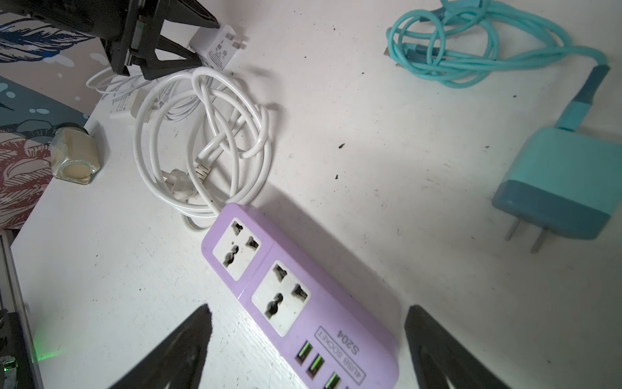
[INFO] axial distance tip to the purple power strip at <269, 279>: 5.0 cm
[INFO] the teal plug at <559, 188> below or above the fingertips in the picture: above
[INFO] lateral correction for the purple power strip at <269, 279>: left
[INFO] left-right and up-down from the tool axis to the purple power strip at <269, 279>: left by 2.9 cm, then down by 3.3 cm
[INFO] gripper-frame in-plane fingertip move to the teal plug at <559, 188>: right by 12.9 cm, then up by 3.9 cm
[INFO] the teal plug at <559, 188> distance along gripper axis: 4.0 cm
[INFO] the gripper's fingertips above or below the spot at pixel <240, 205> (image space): below
